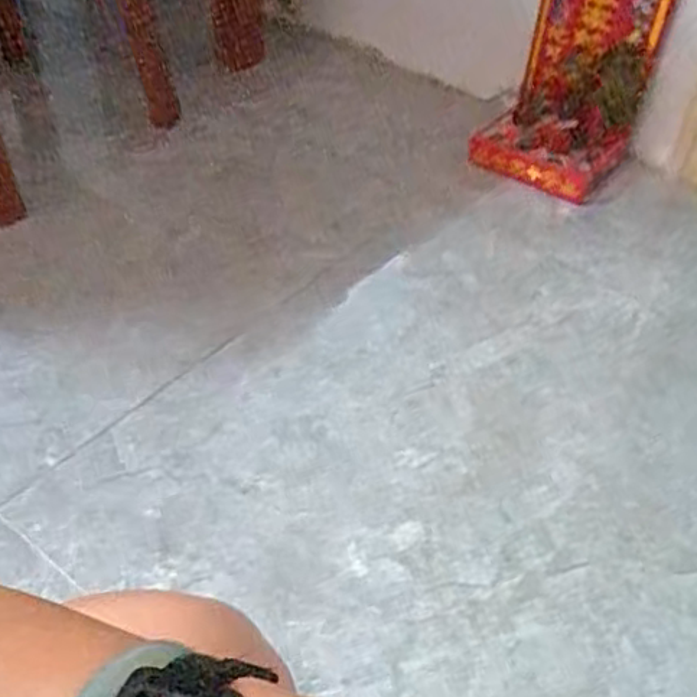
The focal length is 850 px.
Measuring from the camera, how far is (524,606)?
0.85 metres

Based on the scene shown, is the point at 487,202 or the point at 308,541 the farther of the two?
the point at 487,202

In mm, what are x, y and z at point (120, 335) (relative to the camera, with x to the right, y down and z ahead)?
(-292, -16, 1079)

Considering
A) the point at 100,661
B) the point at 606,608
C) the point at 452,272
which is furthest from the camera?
the point at 452,272

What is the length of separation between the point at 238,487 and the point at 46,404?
26.3cm

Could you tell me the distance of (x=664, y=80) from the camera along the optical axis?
1392mm

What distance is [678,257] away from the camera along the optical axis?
133.5 centimetres

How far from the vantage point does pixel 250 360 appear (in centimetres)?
108.8

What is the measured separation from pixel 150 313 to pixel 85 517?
312 millimetres

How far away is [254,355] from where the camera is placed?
3.611ft

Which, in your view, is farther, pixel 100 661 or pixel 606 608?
pixel 606 608

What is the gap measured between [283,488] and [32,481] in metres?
0.29

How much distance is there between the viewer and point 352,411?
3.342 ft

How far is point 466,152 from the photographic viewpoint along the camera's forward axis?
4.837ft

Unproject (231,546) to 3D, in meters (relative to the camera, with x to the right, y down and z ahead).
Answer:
(-0.125, 0.211, 0.887)

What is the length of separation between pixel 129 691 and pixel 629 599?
2.402 ft

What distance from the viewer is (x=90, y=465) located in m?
0.94

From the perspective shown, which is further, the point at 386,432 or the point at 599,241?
the point at 599,241

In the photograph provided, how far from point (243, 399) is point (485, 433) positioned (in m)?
0.29

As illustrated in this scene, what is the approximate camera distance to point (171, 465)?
95.3cm

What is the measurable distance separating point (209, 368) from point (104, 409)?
0.15 meters

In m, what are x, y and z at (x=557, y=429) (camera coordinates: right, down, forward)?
(0.249, 0.097, 1.019)

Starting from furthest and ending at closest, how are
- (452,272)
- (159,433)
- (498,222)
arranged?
(498,222), (452,272), (159,433)
